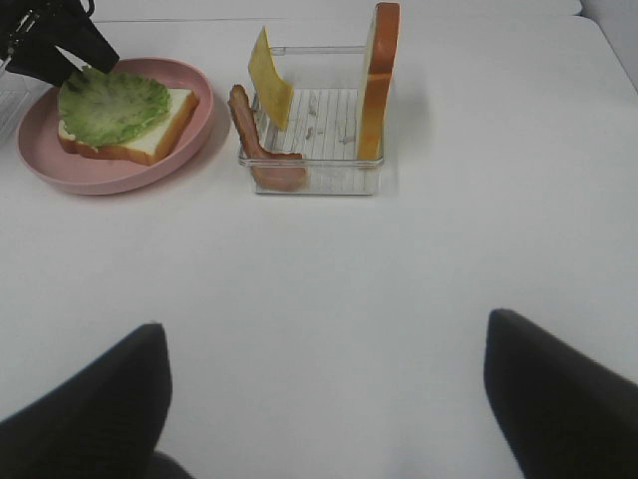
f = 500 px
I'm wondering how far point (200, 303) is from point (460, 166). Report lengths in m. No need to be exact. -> 0.28m
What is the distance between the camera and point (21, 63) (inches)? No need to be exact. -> 19in
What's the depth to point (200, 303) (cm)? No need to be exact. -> 41cm
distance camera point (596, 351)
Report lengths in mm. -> 362mm
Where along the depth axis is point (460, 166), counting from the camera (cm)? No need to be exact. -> 49cm
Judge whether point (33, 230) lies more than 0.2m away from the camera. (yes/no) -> yes
